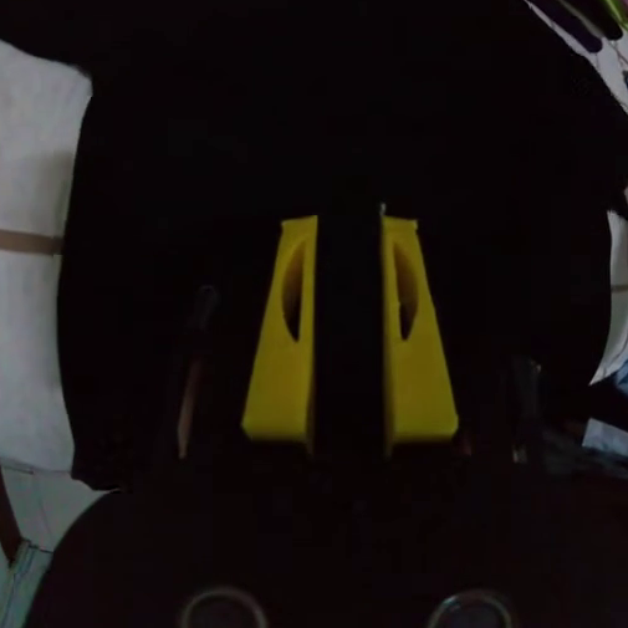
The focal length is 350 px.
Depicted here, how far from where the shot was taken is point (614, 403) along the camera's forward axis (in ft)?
1.744

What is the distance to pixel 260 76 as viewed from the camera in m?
0.195

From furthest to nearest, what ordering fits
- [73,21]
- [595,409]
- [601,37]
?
[595,409] > [601,37] > [73,21]

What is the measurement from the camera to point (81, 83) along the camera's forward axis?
16.8 centimetres

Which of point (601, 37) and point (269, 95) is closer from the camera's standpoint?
point (269, 95)

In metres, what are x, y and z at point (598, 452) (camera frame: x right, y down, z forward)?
(0.544, 0.312, 0.536)

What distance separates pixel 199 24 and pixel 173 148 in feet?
0.305

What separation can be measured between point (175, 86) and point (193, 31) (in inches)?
1.70

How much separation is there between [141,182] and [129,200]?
0.013m

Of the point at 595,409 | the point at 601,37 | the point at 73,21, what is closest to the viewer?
the point at 73,21

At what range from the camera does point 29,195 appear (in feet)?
0.550

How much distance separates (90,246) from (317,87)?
7.25 inches

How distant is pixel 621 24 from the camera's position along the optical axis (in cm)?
29.8

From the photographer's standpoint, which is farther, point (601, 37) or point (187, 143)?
point (601, 37)

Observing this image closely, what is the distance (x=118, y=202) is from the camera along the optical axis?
7.35 inches

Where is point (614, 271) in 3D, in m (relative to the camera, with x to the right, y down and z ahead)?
(0.480, -0.038, 0.431)

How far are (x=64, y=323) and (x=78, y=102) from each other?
0.466ft

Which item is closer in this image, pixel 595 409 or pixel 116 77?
pixel 116 77

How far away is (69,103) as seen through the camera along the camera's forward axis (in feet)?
0.552

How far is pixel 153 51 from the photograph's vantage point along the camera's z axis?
0.173 m

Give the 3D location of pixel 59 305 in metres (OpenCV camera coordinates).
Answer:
(-0.154, 0.003, 0.182)

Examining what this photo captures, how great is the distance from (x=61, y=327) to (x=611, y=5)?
2.606ft

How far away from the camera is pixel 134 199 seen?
0.190m
